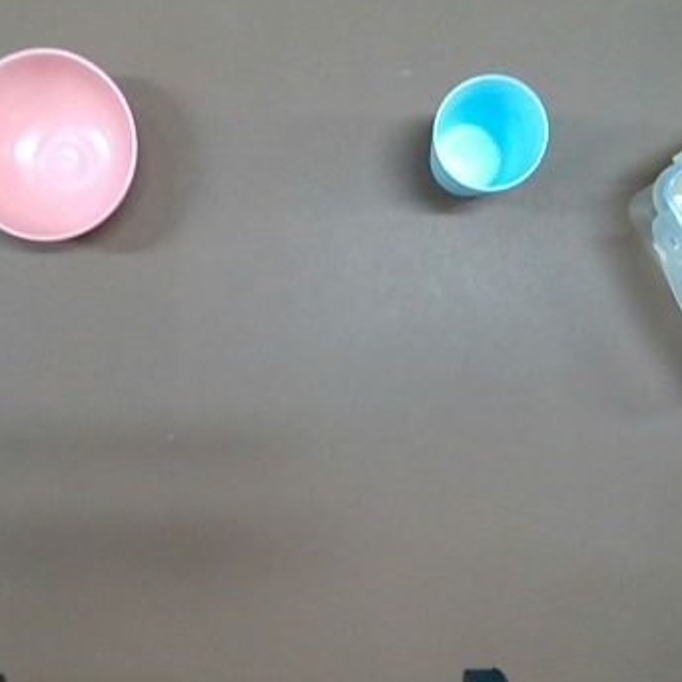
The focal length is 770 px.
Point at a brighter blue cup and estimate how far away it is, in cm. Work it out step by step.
Position in the image: (491, 128)
Endpoints: (489, 74), (489, 192)
Apparent size = 192 - 74 = 118 px
Real size ~ 9.0 cm
Distance = focal length * real size / apparent size = 770 * 9.0 / 118 = 58.7 cm
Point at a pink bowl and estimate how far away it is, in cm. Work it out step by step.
Position in the image: (42, 128)
Endpoints: (44, 48), (44, 240)
Apparent size = 240 - 48 = 192 px
Real size ~ 13.5 cm
Distance = focal length * real size / apparent size = 770 * 13.5 / 192 = 54.1 cm
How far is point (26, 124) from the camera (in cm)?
57.6
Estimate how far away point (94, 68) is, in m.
0.543
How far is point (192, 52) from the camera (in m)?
0.588
